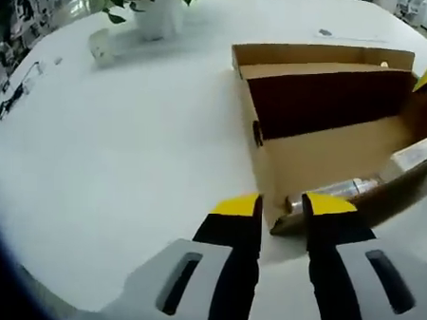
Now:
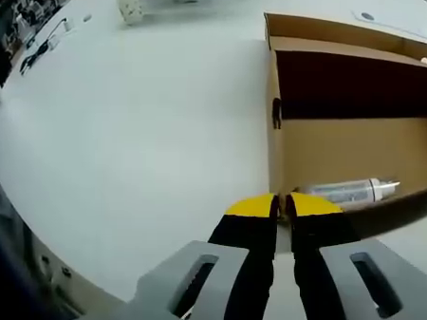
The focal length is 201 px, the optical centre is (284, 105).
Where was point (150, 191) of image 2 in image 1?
[150, 225]
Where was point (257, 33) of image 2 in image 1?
[225, 64]
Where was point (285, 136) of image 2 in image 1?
[269, 154]
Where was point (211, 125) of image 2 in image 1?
[196, 156]
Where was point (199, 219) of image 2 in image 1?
hidden
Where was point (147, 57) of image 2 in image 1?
[124, 97]
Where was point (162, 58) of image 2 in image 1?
[139, 97]
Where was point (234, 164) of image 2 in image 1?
[225, 188]
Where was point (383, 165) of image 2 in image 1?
[362, 165]
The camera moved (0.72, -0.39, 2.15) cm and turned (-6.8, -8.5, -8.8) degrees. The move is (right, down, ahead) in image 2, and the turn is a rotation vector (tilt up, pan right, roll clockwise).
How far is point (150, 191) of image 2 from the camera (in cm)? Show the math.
In image 1: (150, 225)
Lens distortion: too large to triangulate
Depth by eye ~ 17.4 cm
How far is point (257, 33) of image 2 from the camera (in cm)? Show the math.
In image 1: (225, 64)
Lens distortion: small
Corrected for the turn = (225, 64) rotated by (6.8, 8.5, 8.8) degrees = (263, 34)
Parallax in x = 263 - 257 = 6 px, too small to triangulate
Depth by eye ~ 36.5 cm
